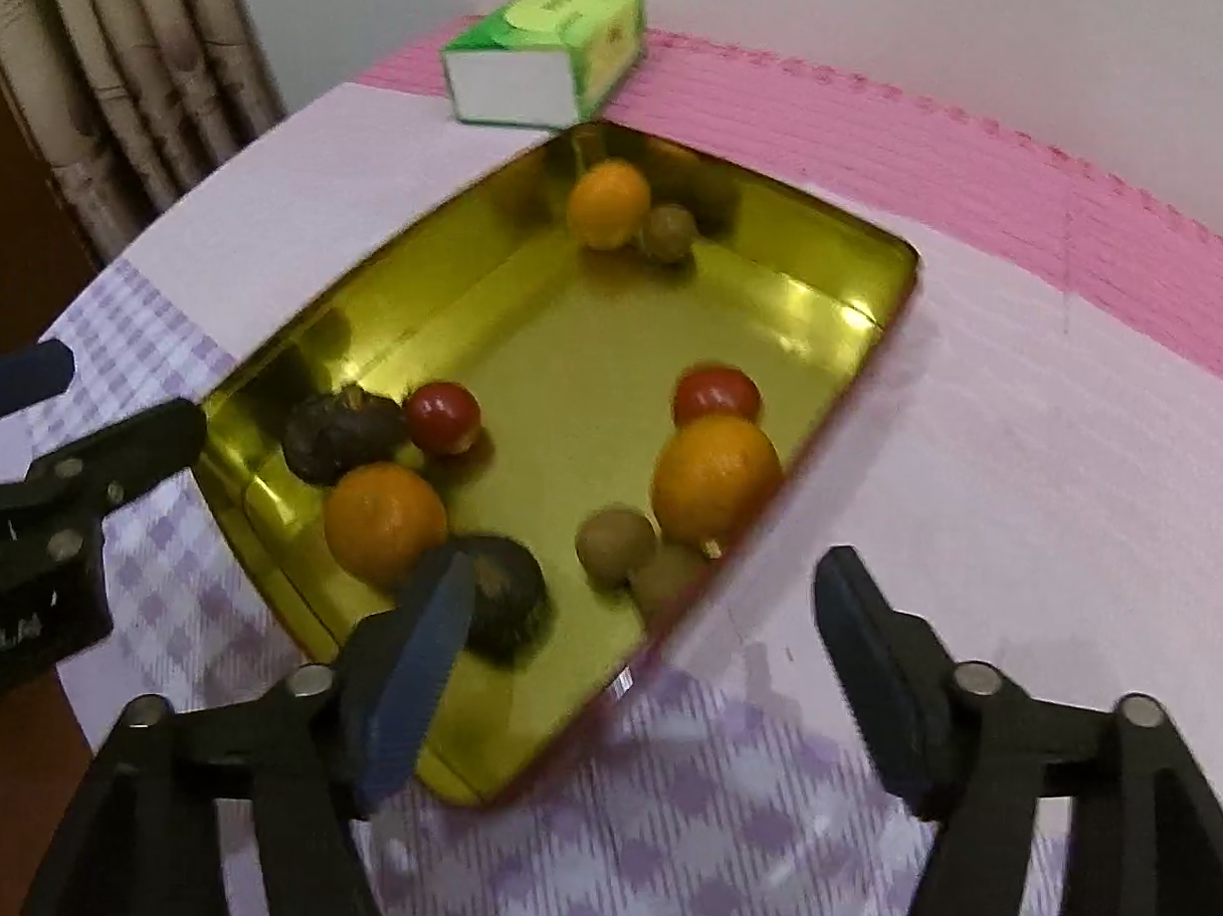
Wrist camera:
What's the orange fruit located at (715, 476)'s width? Roughly 0.034 metres.
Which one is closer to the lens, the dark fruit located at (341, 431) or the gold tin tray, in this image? the dark fruit
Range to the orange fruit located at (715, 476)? Close to 0.178 metres.
